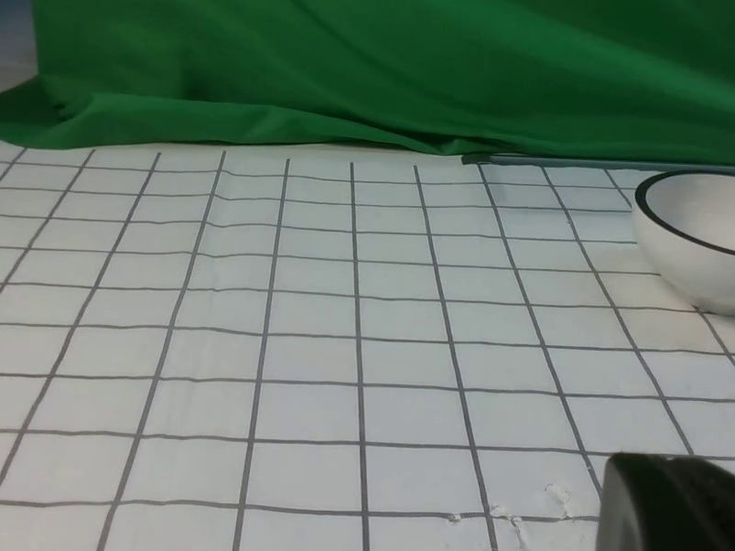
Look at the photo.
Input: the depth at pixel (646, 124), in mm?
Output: 643 mm or so.
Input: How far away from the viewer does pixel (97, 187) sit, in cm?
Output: I'd estimate 54 cm.
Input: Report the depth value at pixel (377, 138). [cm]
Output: The camera is 63 cm from pixel (377, 138).
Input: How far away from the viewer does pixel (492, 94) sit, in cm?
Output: Pixel (492, 94) sits about 63 cm away.
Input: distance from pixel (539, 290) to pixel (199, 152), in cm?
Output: Roughly 28 cm in a straight line.
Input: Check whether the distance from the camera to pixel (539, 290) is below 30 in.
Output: Yes
